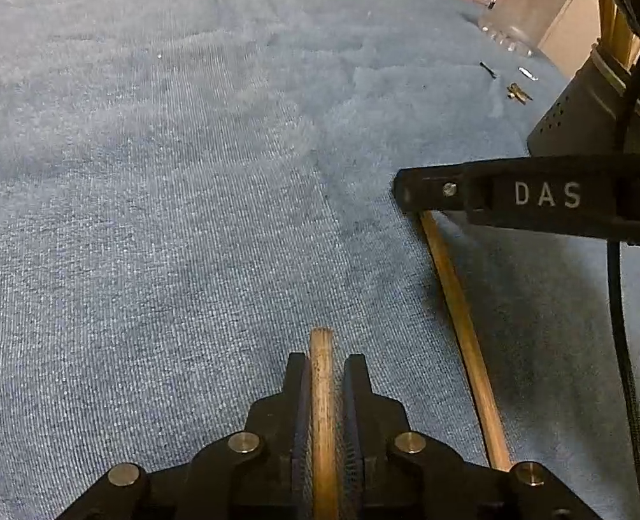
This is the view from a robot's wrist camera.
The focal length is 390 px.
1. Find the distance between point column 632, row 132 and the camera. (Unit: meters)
Point column 632, row 132 sits about 0.171 meters away.
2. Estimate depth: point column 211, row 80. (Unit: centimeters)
19.2 centimeters, roughly.
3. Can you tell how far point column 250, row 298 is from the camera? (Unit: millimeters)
Approximately 135 millimeters.
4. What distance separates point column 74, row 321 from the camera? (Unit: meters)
I'd estimate 0.112 meters.
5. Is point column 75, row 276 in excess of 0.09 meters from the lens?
Yep.
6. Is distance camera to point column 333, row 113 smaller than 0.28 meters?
Yep.
